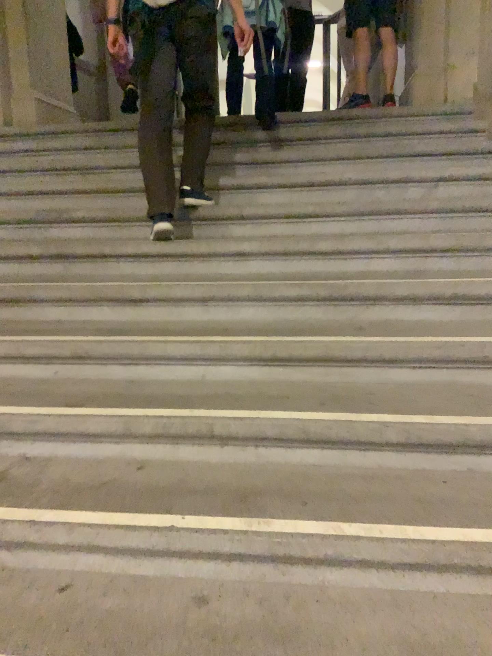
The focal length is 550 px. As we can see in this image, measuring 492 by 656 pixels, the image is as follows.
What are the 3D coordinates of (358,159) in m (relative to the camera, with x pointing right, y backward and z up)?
(0.63, -3.02, 0.89)

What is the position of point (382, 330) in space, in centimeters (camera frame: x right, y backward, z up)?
(48, -193, -3)

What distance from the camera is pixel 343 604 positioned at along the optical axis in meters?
1.25

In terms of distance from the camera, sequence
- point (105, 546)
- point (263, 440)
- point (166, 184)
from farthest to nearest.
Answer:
point (166, 184) > point (263, 440) > point (105, 546)

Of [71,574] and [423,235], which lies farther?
[423,235]

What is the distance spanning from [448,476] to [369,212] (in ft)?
4.82

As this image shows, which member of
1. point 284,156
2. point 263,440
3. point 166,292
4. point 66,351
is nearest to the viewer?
point 263,440

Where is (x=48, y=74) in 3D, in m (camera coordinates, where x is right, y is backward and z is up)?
(-1.61, -4.51, 2.03)

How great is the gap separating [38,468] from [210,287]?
38.9 inches

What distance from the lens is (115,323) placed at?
6.88ft

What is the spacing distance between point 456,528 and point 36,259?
2.05 metres

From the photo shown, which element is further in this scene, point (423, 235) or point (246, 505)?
point (423, 235)

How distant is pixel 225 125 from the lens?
359cm

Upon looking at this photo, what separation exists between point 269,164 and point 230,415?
1.89 metres

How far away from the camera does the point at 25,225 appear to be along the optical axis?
8.96ft

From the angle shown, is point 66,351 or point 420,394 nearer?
point 420,394

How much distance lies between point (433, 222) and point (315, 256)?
59cm

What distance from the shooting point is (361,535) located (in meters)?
1.24

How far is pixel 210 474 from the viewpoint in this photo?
1545mm

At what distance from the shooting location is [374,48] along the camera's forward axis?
380 cm

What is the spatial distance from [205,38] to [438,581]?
2372mm

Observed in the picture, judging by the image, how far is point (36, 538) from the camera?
1.38m

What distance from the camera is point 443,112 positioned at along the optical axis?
360 centimetres
